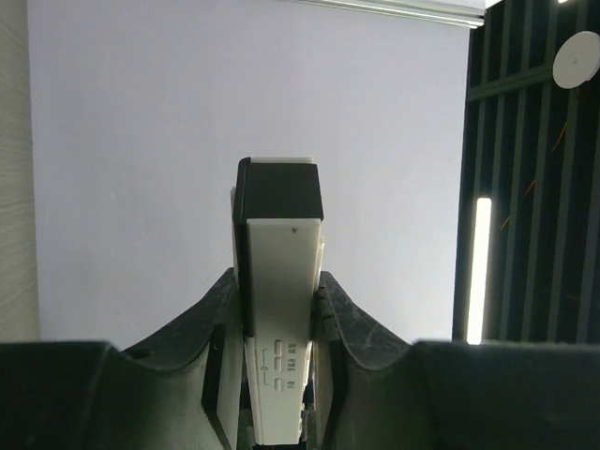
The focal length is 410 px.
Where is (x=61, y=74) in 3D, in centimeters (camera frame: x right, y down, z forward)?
(-43.0, -27.1, 70.7)

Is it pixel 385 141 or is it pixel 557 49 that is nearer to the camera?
pixel 385 141

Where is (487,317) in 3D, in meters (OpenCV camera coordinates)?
(1.164, 0.574, 2.551)

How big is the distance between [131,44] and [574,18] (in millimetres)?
2066

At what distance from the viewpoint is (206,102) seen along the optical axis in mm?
798

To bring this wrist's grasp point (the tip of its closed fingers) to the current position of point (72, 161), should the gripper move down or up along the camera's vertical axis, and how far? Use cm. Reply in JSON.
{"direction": "up", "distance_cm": 13.5}

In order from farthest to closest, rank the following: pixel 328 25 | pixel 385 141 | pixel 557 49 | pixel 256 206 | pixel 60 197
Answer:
1. pixel 557 49
2. pixel 385 141
3. pixel 328 25
4. pixel 60 197
5. pixel 256 206

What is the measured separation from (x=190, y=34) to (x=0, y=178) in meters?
0.433

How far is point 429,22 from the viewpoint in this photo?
0.937 metres

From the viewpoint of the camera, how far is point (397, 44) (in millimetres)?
916

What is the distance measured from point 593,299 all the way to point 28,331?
2226 mm

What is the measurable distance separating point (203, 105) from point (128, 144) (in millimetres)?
164

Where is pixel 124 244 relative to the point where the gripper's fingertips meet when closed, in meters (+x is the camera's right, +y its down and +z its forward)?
(-0.332, 0.019, 0.621)

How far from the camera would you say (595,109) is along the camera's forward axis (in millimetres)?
1922

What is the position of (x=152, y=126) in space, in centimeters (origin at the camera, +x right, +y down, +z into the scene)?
(-28.5, -19.1, 76.8)

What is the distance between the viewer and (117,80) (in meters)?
0.740

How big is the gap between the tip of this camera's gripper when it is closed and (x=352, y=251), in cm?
79.4

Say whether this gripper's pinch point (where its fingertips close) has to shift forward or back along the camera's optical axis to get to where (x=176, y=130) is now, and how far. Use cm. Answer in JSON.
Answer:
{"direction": "forward", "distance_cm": 63.5}

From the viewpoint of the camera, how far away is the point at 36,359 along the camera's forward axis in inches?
1.29

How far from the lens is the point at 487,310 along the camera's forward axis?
2551 millimetres

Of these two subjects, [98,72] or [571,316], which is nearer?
[98,72]

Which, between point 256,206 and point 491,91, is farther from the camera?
point 491,91

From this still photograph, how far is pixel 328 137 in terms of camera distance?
2.907ft

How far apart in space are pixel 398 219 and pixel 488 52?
78.47 inches

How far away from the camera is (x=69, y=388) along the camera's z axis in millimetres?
32

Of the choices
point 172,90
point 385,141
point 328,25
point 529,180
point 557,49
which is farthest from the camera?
point 529,180
